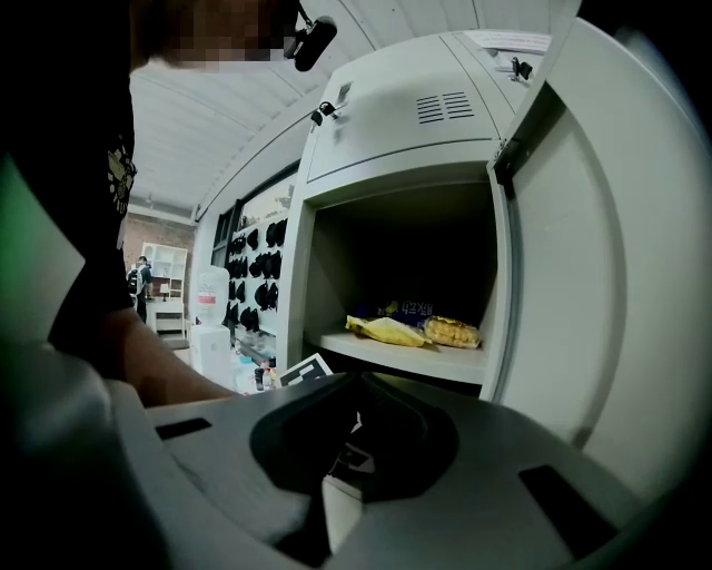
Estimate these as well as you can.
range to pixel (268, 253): 164.7 cm
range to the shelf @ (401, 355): 20.5 cm
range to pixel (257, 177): 175.6 cm
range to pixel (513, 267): 10.7 cm
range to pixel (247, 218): 208.3 cm
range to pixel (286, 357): 23.4 cm
